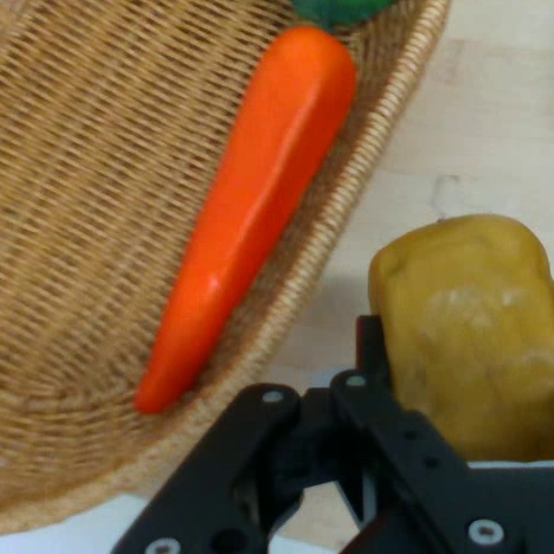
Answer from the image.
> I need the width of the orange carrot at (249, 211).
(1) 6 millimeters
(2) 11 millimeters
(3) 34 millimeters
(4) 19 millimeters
3
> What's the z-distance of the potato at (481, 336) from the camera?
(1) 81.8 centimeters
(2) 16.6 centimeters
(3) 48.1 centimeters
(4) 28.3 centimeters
2
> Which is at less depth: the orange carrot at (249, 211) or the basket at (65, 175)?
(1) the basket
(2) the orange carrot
2
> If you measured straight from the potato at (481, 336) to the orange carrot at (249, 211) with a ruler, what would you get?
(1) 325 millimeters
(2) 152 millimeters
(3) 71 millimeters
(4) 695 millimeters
2
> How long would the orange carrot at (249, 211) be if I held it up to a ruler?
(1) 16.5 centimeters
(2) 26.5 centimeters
1
